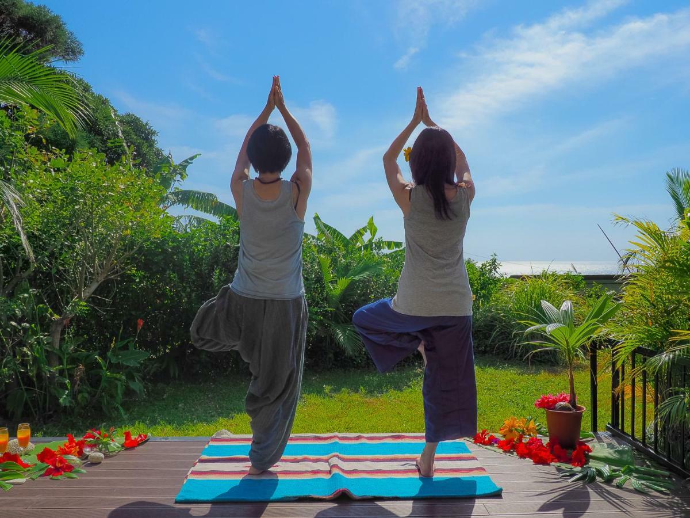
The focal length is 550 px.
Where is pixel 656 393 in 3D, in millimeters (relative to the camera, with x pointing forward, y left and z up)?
(3361, -1903, -824)

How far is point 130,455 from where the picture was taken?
136 inches

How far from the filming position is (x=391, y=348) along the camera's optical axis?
3.04 meters

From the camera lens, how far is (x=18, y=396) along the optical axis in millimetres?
4918

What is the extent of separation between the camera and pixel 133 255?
5.86m

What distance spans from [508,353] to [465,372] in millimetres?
5447

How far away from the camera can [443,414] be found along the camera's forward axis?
2.86m

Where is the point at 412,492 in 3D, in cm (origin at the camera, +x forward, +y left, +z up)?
(278, -34, -118)

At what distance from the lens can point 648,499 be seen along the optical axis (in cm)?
277

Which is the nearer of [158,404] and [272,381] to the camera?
[272,381]

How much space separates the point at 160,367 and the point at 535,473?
444cm

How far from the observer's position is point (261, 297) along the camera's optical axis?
2832 millimetres

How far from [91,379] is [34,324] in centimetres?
77

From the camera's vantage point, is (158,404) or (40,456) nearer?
(40,456)

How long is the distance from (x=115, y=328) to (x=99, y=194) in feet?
6.16

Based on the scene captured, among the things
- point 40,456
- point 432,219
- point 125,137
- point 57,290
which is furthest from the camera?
point 125,137

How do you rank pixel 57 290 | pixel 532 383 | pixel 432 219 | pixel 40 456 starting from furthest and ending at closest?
pixel 532 383, pixel 57 290, pixel 40 456, pixel 432 219

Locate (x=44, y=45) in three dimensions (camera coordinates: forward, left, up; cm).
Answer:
(1371, 749, 532)

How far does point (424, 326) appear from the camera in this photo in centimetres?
284

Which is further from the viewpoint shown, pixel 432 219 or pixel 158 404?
pixel 158 404

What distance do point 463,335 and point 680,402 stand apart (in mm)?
1202

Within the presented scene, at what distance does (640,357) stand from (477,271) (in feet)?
16.2

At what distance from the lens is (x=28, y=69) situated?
4688mm
